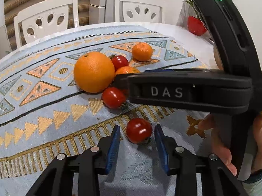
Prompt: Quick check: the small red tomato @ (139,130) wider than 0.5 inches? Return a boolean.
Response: true

